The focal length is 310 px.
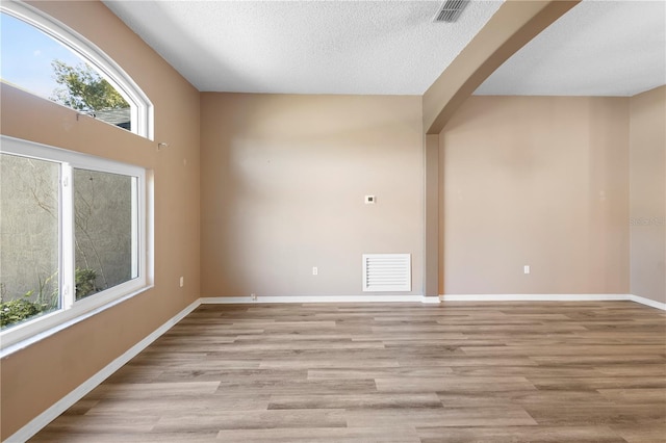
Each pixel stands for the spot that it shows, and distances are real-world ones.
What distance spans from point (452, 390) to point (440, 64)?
10.4ft

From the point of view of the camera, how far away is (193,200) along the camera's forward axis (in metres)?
3.97

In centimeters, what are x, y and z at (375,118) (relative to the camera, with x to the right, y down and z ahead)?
(58, -144, 424)

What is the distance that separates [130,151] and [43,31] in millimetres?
930

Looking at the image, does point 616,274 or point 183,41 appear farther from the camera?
point 616,274

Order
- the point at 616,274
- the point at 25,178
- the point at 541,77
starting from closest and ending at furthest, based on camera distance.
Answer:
the point at 25,178
the point at 541,77
the point at 616,274

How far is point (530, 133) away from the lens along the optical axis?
4.28 meters

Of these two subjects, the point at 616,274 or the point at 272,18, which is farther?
the point at 616,274

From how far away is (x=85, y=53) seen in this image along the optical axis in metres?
2.27

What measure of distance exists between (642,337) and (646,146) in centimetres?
267

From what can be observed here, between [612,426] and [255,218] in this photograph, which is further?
[255,218]

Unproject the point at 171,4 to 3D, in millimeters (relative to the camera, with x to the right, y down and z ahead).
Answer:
(-1230, -1650, 2322)

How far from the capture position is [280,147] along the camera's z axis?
420 cm

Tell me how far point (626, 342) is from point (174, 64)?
214 inches

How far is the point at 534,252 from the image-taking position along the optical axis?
14.1 ft

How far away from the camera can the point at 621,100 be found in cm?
431

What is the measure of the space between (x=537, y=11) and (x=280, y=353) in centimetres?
321

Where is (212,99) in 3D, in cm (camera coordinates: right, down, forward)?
(-163, -166, 414)

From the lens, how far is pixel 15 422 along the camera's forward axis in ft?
5.35

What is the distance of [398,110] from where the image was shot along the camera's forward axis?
13.9 feet

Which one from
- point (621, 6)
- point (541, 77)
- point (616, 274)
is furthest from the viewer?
point (616, 274)

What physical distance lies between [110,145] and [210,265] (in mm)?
2157

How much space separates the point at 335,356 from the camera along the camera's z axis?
2686 millimetres
